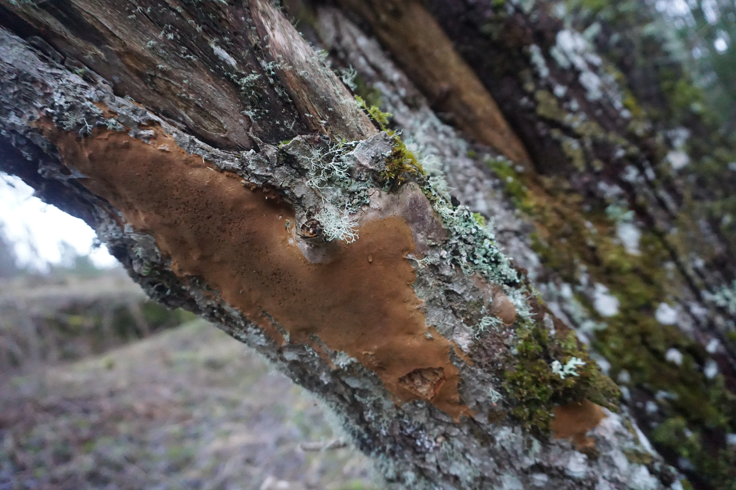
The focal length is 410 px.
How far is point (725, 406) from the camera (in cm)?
27.3
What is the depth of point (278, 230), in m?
0.19
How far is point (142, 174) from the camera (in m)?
0.18
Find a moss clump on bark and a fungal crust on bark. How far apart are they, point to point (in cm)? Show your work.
Moss clump on bark: pixel (552, 382), depth ≈ 19.8 cm
Fungal crust on bark: pixel (271, 259), depth ≈ 18.8 cm
Offset in the image plane ≈ 14.5 cm
Depth offset = 19.8 - 18.8 = 1.0 cm
Distance = √(offset in the image plane² + depth offset²) = √(14.5² + 1.0²) = 14.5 cm
